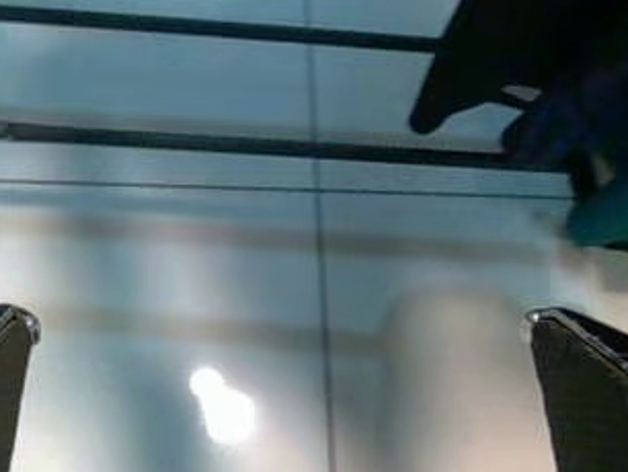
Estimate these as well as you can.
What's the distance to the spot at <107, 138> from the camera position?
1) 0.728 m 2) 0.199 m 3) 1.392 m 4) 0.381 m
1)
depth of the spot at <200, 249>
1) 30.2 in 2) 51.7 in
1)
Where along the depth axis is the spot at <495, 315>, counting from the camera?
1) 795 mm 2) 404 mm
1)
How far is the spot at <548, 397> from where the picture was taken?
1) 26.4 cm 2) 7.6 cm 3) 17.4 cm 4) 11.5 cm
4)
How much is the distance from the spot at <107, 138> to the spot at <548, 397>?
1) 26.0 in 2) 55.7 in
1)
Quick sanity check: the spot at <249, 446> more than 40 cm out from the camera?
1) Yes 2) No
1)
